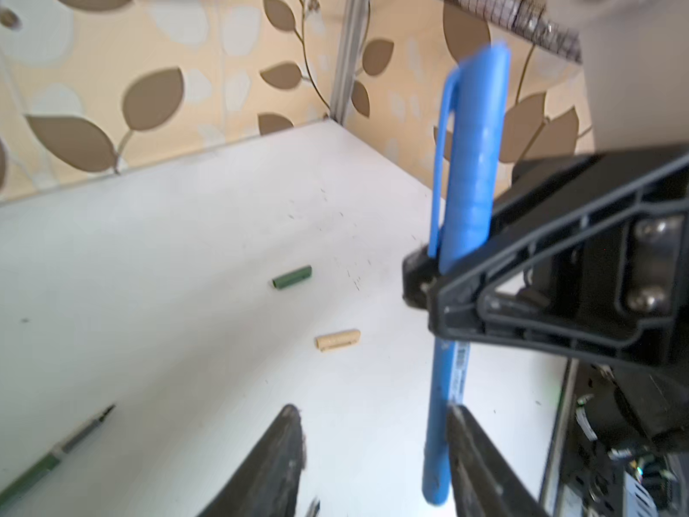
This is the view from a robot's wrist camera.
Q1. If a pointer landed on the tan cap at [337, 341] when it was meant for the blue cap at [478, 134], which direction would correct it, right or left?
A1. Right

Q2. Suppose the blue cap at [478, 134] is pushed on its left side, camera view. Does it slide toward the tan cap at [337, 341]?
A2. No

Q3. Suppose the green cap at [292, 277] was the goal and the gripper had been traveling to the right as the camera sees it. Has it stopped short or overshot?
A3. Overshot

